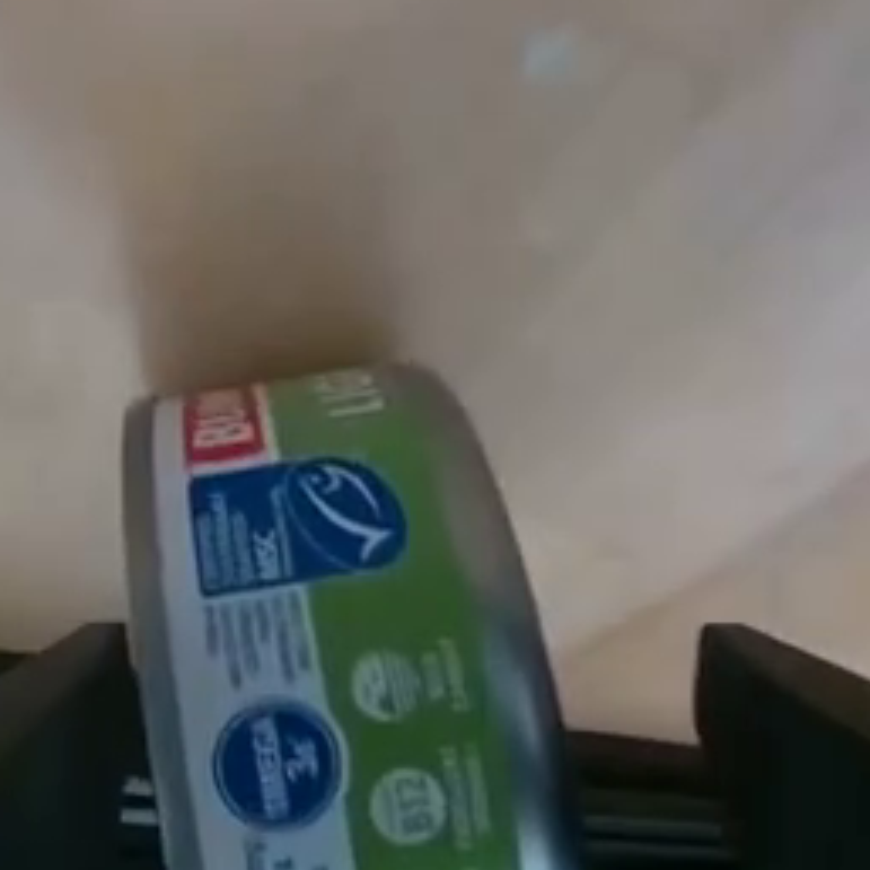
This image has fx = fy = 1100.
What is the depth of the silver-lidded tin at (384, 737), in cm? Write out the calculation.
Real size ≈ 3.6 cm
Edge pixels: (153, 772), (558, 711)
Size in the image = √((558 - 153)² + (772 - 711)²) = 410 px
Depth = focal length · real size / size in the image = 1100 · 3.6 / 410 = 9.7 cm
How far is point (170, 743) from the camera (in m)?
0.095
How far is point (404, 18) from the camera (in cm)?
10.5
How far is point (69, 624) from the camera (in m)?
0.187
